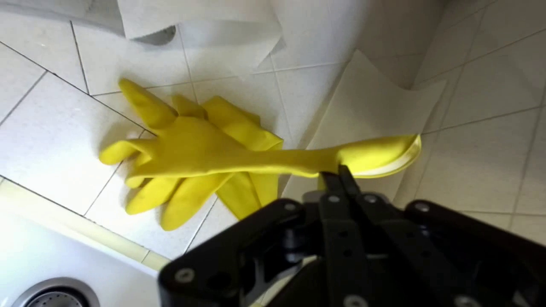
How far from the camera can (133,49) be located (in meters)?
0.357

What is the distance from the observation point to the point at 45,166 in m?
0.315

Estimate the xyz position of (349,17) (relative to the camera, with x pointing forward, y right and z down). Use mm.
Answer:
(471, 112, -207)

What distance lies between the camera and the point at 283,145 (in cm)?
41.1

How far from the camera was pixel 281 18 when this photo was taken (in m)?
0.428

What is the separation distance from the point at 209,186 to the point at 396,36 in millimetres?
383

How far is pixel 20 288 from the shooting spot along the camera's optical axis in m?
0.439

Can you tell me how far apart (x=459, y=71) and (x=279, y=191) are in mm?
285

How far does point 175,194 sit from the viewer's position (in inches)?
12.98

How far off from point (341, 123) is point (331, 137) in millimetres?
28

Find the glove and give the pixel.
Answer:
[255, 162]

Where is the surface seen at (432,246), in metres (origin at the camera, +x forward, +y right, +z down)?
(0.093, 0.047, 0.027)

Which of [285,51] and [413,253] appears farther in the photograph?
[285,51]

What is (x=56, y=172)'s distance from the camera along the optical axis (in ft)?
1.043

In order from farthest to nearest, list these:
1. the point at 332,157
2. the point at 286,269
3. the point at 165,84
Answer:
the point at 165,84
the point at 332,157
the point at 286,269

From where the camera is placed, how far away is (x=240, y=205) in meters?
0.368

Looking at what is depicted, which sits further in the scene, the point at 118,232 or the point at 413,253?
the point at 118,232

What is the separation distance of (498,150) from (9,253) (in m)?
0.618
